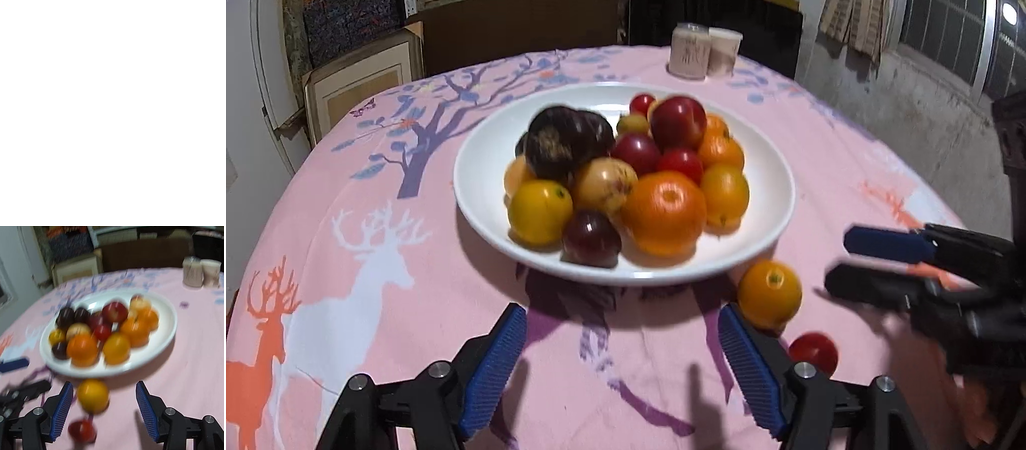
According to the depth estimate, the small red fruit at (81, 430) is 0.12 m from the camera.
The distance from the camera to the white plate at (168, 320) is 0.23 m.
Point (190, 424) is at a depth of 0.07 m.
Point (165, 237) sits 0.95 m from the camera.
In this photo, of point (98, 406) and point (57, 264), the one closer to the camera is point (98, 406).
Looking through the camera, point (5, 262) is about 0.95 m away.
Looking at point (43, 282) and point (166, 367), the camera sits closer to point (166, 367).
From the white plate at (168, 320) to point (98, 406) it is 0.18 m.
